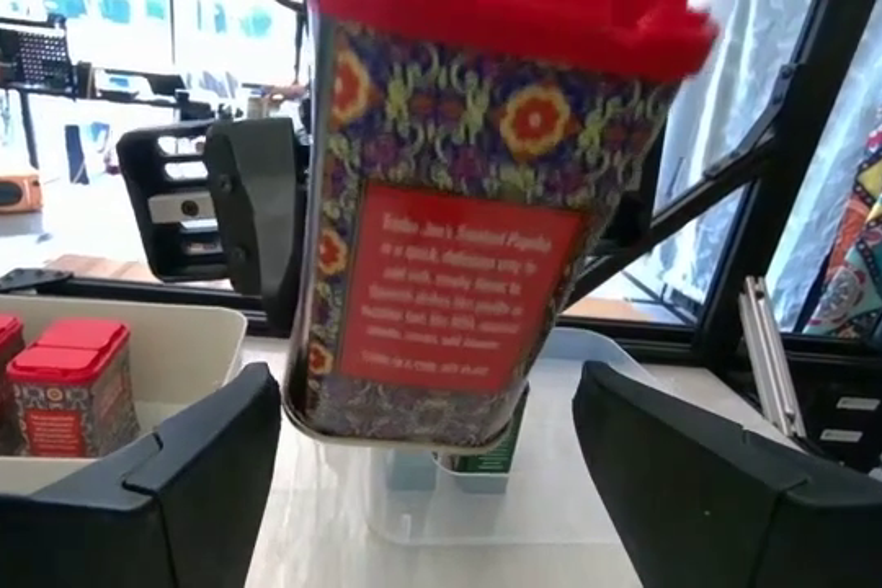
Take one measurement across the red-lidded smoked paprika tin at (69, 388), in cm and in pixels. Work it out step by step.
Actual size ≈ 7.0 cm
Edge pixels: (14, 394), (130, 382)
Apparent size = √((130 − 14)² + (394 − 382)²) = 117 px
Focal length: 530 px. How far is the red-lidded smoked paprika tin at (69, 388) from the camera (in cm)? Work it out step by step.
Depth = focal length × actual size ÷ apparent size = 530 × 7.0 ÷ 117 = 31.7 cm
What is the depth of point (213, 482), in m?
0.073
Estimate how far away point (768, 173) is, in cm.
50.5
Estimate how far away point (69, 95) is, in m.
3.137
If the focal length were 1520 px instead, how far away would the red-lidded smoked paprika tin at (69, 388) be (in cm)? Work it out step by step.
Depth = focal length × actual size ÷ apparent size = 1520 × 7.0 ÷ 117 = 90.9 cm
